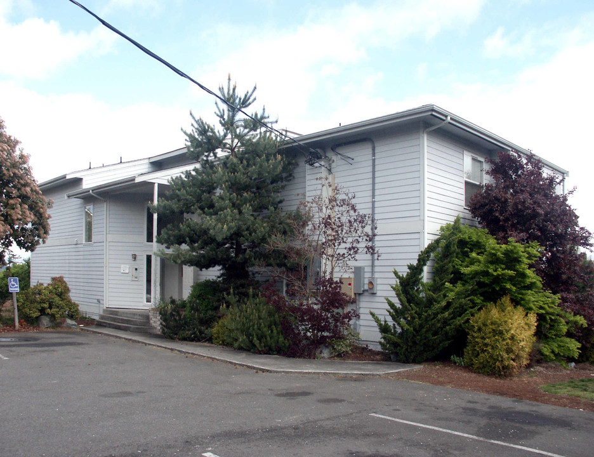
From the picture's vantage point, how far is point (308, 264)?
1335cm

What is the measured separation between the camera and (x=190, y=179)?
47.7ft

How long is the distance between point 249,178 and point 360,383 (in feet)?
22.3

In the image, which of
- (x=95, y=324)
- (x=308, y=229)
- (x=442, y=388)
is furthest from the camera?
(x=95, y=324)

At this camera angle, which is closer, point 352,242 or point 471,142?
point 352,242

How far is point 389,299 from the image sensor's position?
12055mm

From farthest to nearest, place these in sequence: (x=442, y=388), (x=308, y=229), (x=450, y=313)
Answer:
(x=308, y=229)
(x=450, y=313)
(x=442, y=388)

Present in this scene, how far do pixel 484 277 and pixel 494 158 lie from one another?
492cm

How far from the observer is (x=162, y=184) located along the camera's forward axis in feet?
56.5

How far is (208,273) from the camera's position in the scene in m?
17.6

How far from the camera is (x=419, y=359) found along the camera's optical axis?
37.2 feet

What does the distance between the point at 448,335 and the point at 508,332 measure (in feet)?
4.10

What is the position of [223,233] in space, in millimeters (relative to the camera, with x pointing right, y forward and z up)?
(-1812, 13062, -118)

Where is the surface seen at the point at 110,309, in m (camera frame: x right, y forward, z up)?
(-6.75, 19.08, -2.92)

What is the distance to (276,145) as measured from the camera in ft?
47.1

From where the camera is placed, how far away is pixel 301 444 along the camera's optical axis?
19.2ft

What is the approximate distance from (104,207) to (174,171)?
15.2 ft

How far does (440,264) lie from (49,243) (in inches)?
759

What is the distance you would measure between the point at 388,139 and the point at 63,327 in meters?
13.8

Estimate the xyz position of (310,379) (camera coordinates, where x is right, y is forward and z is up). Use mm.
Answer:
(255, 9875, -2818)

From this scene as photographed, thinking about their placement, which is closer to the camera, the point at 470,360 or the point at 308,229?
the point at 470,360

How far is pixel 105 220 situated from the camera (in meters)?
19.7
